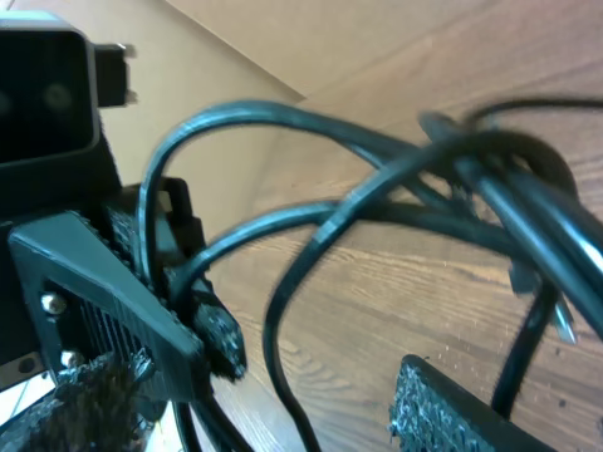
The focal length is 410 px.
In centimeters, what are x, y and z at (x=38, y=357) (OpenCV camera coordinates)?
(-9.8, 4.9, 14.3)

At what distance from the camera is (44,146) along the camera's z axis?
0.128m

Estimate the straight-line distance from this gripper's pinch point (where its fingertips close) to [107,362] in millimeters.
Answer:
35

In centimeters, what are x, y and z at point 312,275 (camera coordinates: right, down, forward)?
(1.6, 7.9, 65.4)

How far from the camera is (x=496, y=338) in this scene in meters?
0.363

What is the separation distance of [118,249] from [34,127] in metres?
0.047

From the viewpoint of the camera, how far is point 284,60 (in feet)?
3.025

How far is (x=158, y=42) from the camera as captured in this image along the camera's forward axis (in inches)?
36.36

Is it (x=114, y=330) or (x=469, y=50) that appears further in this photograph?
(x=469, y=50)

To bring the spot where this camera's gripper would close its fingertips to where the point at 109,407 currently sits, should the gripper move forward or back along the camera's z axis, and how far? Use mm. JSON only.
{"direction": "back", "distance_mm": 17}

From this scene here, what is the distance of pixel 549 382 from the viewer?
316 millimetres

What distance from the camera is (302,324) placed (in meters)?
0.619

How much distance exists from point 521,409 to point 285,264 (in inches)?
18.50

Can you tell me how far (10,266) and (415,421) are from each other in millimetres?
127

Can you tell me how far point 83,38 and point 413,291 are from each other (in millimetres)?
415

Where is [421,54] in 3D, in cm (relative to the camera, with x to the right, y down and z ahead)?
(19.0, -27.4, 66.4)

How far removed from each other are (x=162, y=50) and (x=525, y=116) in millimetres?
800

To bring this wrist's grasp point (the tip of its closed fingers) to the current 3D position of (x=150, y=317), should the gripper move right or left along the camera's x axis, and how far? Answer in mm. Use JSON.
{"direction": "left", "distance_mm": 29}

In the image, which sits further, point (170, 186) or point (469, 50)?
point (469, 50)

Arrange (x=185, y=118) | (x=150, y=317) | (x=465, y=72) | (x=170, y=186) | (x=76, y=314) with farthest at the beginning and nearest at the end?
(x=185, y=118), (x=465, y=72), (x=170, y=186), (x=76, y=314), (x=150, y=317)

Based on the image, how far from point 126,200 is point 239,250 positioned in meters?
0.834

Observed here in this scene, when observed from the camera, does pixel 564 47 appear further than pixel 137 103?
No

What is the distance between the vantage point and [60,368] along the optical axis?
5.17 inches

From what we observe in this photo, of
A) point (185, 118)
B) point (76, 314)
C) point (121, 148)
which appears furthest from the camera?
point (185, 118)

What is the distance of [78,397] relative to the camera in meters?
0.066

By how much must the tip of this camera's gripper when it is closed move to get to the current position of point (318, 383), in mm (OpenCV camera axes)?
(29, 170, 436)

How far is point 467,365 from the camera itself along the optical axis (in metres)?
0.375
